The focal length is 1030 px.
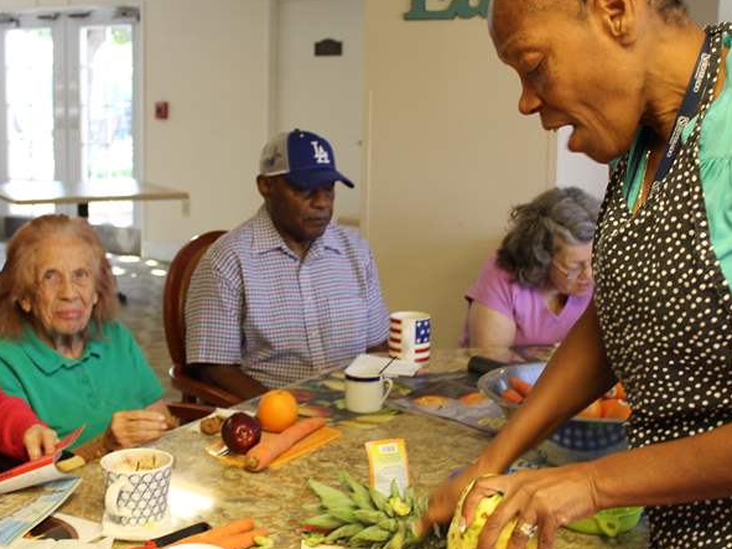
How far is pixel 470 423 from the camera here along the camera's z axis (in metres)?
2.05

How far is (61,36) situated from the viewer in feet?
31.4

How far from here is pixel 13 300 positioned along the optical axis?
2270 mm

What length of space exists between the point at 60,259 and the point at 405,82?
2.28m

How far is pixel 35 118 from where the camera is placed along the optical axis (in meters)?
10.0

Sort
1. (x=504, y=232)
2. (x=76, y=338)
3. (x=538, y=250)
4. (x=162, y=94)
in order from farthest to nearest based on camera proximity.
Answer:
(x=162, y=94) > (x=504, y=232) > (x=538, y=250) > (x=76, y=338)

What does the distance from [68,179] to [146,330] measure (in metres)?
3.63

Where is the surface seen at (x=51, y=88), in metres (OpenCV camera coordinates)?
(-3.05, -1.80, 9.79)

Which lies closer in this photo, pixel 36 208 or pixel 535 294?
pixel 535 294

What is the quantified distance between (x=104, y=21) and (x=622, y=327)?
345 inches

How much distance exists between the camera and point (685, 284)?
108cm

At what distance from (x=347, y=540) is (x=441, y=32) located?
3.07 m

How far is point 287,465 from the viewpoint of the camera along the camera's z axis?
177cm

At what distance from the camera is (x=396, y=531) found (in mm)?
1372

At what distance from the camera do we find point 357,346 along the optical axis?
2962mm

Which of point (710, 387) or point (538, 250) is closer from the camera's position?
point (710, 387)

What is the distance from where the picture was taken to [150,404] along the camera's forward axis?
2.48 metres

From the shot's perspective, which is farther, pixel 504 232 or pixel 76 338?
pixel 504 232

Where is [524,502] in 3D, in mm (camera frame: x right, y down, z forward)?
(170, 245, 1120)

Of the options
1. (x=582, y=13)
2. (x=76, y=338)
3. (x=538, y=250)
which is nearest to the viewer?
(x=582, y=13)

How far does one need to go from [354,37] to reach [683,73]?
22.7ft

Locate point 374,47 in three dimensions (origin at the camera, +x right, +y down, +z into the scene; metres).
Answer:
(0.04, -0.94, 4.27)

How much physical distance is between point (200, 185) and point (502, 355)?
6384 mm
